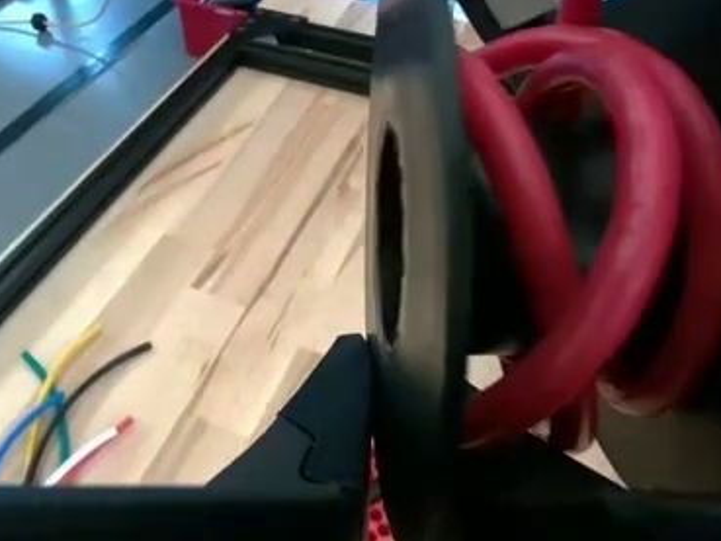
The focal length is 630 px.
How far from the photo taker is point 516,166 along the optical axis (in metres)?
0.07

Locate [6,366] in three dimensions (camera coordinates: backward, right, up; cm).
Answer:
(-37.2, -21.8, -5.9)

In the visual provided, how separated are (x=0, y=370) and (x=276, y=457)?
37.5 centimetres

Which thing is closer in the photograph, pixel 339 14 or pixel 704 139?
pixel 704 139

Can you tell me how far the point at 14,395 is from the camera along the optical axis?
0.36m

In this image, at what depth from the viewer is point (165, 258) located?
17.28 inches

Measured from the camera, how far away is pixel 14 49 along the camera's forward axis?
2.12 m

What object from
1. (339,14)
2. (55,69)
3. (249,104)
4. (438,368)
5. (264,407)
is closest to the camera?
(438,368)

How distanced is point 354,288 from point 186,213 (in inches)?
5.65

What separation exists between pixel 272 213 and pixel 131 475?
0.22m

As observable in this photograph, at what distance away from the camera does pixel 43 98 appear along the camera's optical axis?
76.22 inches

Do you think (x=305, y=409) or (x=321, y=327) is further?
(x=321, y=327)

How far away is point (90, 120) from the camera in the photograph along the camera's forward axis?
6.149ft

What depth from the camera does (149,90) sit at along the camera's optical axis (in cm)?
199.4

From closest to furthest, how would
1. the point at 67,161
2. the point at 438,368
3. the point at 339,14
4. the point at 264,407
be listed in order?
the point at 438,368
the point at 264,407
the point at 339,14
the point at 67,161

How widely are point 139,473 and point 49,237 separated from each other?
191 mm

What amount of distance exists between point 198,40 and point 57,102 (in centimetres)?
50.2

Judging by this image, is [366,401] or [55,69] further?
[55,69]

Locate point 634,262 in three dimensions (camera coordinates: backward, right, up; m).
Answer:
(-0.068, 0.028, 0.001)

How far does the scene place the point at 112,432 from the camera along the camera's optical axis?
340 mm

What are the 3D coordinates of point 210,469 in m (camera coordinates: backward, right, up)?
(-0.341, -0.083, -0.109)

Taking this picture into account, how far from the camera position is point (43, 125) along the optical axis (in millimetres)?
1846

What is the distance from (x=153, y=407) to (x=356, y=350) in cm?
30.0
